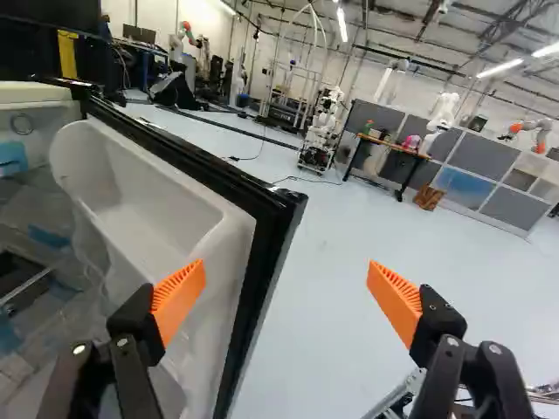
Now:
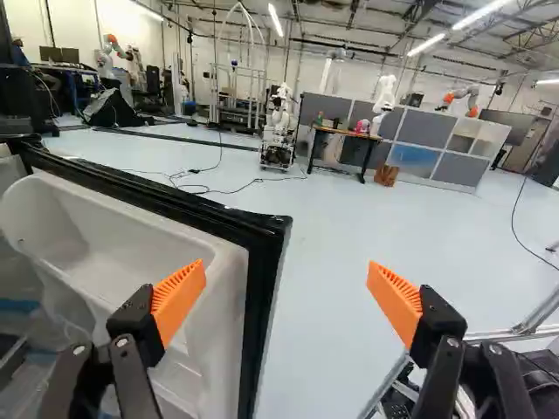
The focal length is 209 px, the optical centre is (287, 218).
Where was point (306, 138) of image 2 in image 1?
[349, 145]
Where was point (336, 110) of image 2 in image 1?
[386, 121]
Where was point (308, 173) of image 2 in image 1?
[344, 180]
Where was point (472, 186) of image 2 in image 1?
[524, 229]
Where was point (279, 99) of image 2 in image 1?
[329, 102]
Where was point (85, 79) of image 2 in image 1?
[156, 60]
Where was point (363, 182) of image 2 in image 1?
[401, 200]
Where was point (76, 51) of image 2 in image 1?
[153, 32]
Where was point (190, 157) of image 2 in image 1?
[234, 145]
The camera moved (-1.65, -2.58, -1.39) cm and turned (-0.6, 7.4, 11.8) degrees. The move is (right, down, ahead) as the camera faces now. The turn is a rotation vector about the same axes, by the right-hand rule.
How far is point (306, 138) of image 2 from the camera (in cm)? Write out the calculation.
Same point in image 1: (349, 145)
Lens distortion: small
Corrected for the turn = (349, 145) rotated by (0.6, -7.4, -11.8) degrees = (305, 136)
Shift in y = 136 - 138 = -2 px, too small to triangulate
Depth by eye: about 364.5 cm
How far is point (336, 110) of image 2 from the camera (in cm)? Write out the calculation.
Same point in image 1: (386, 121)
Lens distortion: small
Corrected for the turn = (386, 121) rotated by (0.6, -7.4, -11.8) degrees = (334, 108)
Shift in x = 334 - 336 = -2 px, too small to triangulate
Depth by eye: about 339.0 cm
